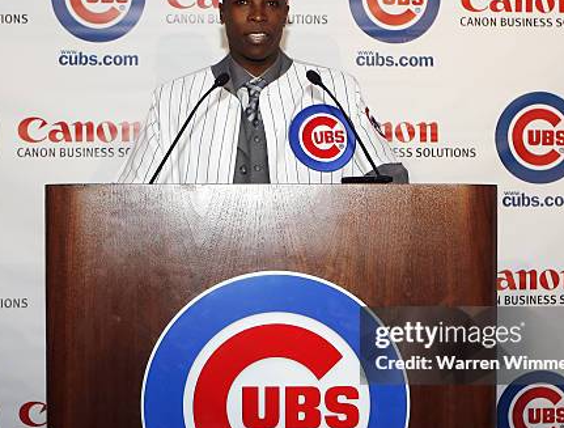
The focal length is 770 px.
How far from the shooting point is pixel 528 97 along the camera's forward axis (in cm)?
263

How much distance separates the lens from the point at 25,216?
8.36ft

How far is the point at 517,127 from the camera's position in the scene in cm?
262

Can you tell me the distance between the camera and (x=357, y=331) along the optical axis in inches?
49.0

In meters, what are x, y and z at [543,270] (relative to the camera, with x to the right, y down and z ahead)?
(0.89, 0.19, 2.60)

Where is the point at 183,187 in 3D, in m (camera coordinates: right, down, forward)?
(-0.16, -0.04, 1.27)

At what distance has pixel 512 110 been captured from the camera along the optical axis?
2.63 m

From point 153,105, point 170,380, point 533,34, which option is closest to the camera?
point 170,380

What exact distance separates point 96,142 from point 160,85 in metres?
0.36

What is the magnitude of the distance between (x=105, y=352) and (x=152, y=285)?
0.44 feet

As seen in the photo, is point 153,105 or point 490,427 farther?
point 153,105

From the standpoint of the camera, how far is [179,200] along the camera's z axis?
127cm

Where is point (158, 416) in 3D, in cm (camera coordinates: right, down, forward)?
(-20, 33, 124)

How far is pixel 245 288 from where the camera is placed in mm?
1254

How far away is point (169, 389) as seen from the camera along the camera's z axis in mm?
1240

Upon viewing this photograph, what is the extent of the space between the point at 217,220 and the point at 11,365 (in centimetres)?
159

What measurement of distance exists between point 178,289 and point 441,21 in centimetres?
174

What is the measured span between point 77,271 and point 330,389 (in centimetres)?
46

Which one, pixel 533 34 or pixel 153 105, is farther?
pixel 533 34

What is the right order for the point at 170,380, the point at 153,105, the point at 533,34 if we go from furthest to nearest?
1. the point at 533,34
2. the point at 153,105
3. the point at 170,380

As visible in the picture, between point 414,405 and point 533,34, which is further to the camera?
point 533,34

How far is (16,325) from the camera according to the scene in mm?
2551

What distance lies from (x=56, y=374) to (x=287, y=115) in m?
1.11
